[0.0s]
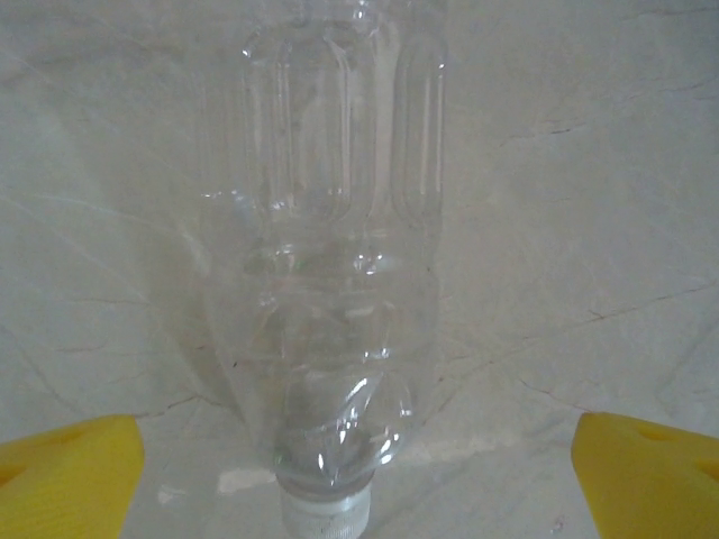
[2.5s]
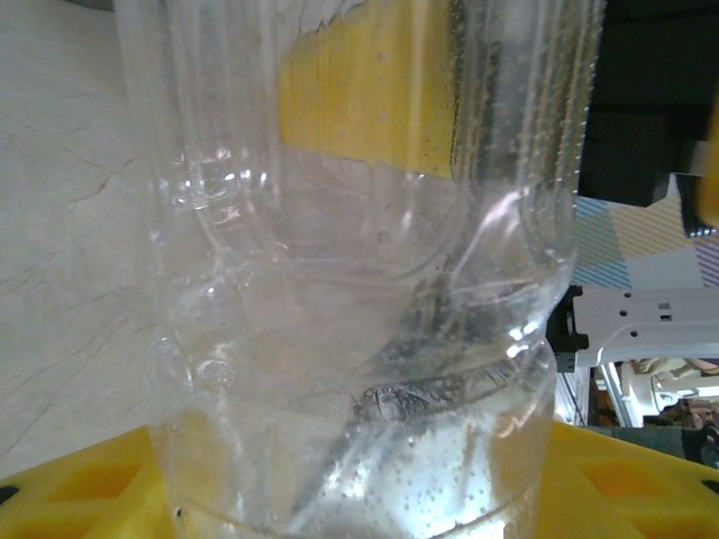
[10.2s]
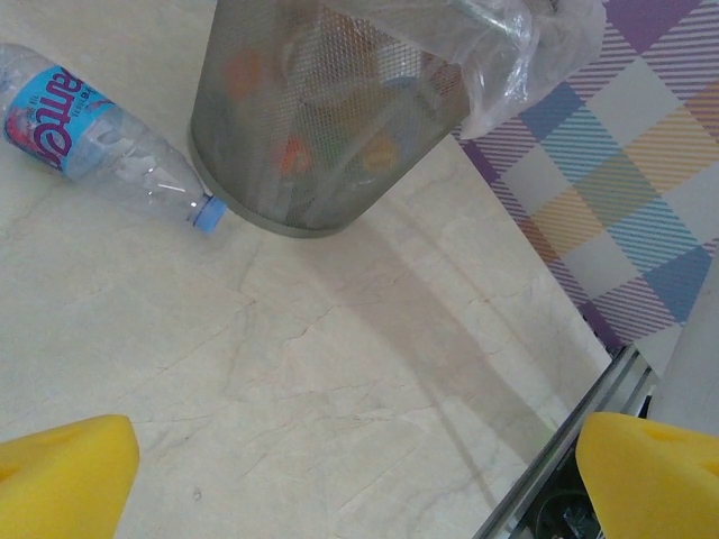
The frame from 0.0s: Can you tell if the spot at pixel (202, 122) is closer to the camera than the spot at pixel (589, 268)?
yes
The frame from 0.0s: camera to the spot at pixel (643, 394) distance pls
Looks like 19.5 centimeters.
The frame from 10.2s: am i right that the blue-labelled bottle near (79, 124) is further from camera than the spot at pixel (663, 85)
no
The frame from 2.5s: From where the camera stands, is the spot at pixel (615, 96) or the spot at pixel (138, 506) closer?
The closer one is the spot at pixel (138, 506).
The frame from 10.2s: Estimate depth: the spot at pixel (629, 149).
About 64.0 centimeters from the camera.
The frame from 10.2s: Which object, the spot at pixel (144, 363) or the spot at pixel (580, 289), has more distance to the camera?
The spot at pixel (580, 289), by depth.
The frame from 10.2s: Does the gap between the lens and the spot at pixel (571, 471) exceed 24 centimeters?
yes
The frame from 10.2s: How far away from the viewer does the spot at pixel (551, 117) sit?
70.2 centimeters from the camera.
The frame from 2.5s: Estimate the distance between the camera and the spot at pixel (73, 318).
Roughly 21.4 centimeters.
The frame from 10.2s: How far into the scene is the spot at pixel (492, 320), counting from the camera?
That's 55.8 centimeters.
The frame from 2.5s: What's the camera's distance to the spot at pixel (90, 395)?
That's 21.4 centimeters.
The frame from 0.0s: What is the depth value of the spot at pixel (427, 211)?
Around 16.7 centimeters.
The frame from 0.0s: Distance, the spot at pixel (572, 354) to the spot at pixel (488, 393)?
About 4.1 centimeters.
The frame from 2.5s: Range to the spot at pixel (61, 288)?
Somewhere near 21.2 centimeters.
